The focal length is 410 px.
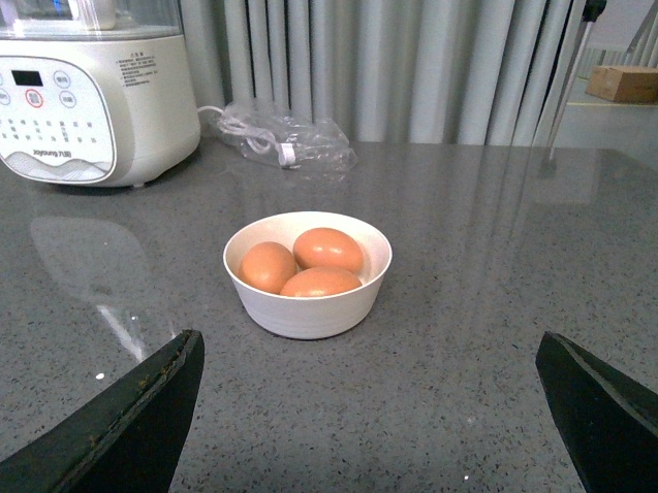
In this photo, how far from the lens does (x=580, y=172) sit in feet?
1.896

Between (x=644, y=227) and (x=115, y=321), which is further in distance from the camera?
(x=644, y=227)

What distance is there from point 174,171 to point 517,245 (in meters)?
0.442

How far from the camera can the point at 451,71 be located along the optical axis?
655mm

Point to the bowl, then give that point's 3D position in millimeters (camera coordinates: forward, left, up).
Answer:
(310,302), at (247, 11, -34)

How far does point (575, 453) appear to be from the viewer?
0.086m

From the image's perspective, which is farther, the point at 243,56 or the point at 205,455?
the point at 243,56

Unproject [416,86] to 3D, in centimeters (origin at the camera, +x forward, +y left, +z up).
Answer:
(67.7, -14.5, 26.4)

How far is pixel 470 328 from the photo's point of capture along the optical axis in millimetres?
294

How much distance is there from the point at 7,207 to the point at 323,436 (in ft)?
1.508

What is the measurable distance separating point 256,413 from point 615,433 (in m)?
0.191

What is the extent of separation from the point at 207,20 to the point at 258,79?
0.112 m

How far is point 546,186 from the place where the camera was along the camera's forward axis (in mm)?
537

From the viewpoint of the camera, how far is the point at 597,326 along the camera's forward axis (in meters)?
0.297

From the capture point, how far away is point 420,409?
0.767 feet

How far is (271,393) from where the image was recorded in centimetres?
24.3

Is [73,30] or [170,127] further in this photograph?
[170,127]

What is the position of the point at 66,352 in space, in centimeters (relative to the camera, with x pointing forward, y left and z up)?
(27.0, 17.4, -7.0)
